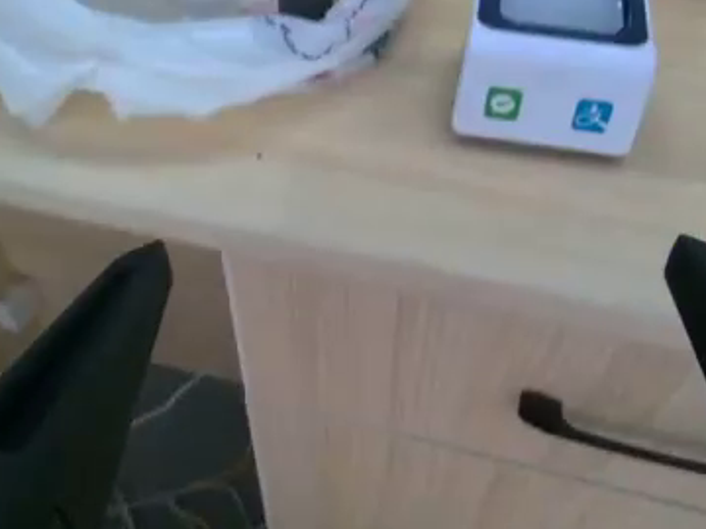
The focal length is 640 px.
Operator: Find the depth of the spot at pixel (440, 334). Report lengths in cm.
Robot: 32.1 centimetres
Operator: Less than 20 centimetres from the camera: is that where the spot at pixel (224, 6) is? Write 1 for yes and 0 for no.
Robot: 0
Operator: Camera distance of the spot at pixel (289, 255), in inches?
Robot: 12.0 inches
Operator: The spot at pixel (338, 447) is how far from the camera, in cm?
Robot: 45.8 centimetres
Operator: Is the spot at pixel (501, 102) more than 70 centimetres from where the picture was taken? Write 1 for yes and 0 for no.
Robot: 0
